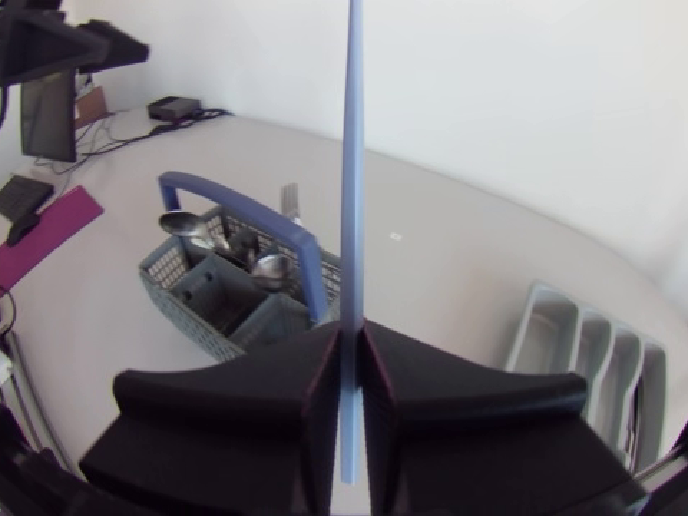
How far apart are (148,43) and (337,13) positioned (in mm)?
1014

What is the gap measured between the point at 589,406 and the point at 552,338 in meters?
0.127

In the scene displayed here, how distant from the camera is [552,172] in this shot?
0.581 metres

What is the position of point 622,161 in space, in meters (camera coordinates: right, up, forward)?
(0.571, 0.191, 0.464)

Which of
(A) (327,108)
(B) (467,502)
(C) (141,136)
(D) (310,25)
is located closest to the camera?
(B) (467,502)

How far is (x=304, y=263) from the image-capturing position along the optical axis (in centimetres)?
24.7

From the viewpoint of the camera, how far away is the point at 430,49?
22.43 inches

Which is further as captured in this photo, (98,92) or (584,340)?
(98,92)

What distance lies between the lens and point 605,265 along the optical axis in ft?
1.709

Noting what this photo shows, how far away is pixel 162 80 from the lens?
1.108 m

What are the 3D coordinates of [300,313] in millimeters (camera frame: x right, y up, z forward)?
(-44, -55, 322)

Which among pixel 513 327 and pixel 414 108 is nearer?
pixel 513 327

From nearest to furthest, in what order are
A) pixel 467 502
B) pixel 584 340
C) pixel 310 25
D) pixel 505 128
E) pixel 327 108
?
pixel 467 502, pixel 584 340, pixel 505 128, pixel 310 25, pixel 327 108

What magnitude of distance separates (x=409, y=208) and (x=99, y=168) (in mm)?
899

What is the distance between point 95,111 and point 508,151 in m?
2.320

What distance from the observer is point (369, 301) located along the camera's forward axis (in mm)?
464

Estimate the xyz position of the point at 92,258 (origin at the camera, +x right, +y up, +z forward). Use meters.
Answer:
(-0.490, -0.009, 0.496)

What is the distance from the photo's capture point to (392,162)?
76.4 cm

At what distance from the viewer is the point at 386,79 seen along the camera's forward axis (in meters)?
0.668

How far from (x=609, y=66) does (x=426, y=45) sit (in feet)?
1.284

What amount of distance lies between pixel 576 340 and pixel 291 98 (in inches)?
34.69

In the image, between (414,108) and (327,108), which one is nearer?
(414,108)

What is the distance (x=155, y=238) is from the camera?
544 mm
